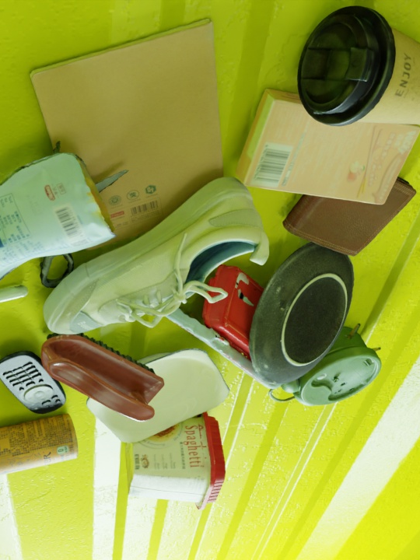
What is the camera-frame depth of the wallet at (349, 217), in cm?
74.8
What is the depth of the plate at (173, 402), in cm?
90.7
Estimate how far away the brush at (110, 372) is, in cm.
78.6
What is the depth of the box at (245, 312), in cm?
84.2
